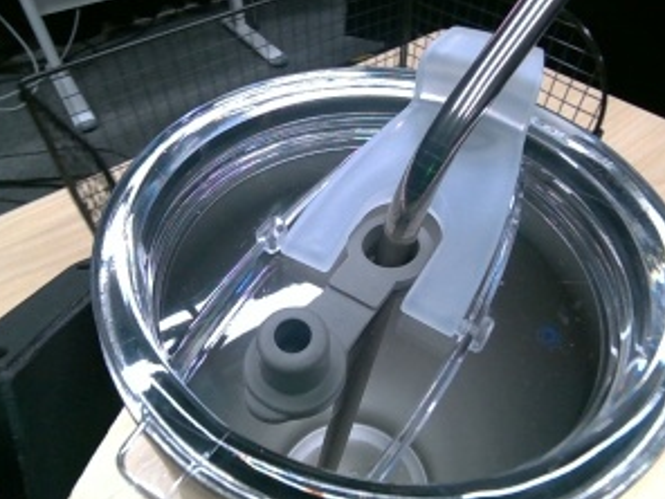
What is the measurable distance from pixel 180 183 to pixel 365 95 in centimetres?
5.3

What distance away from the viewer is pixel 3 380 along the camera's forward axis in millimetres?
59

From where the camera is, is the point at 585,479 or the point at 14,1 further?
the point at 14,1

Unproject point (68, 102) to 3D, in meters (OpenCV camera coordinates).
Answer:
(-0.911, -0.508, 1.670)

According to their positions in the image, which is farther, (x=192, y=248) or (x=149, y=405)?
(x=192, y=248)

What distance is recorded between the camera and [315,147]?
0.12 metres

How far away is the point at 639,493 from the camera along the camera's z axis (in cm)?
27.9

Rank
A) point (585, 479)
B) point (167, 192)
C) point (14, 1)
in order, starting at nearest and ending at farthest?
point (585, 479) < point (167, 192) < point (14, 1)

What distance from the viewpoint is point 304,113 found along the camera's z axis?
11.9 cm

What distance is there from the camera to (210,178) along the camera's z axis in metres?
0.10

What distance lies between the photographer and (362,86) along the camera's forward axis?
0.407 feet

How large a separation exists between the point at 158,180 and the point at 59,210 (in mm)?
416

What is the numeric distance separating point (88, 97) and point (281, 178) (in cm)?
186.8

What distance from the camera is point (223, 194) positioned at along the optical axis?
107mm

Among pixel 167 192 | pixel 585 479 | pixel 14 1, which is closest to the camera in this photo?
pixel 585 479

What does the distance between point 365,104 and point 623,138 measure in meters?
0.49

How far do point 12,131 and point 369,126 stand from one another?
1.87 m

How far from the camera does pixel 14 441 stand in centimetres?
6.1

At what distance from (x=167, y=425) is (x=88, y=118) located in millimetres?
1777

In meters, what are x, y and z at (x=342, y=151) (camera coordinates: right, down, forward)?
(0.003, -0.025, 0.126)

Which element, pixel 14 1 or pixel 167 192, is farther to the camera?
pixel 14 1

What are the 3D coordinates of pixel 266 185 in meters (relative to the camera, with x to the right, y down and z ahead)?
(-0.016, -0.015, 0.117)

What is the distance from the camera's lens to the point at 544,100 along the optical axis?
0.56 meters
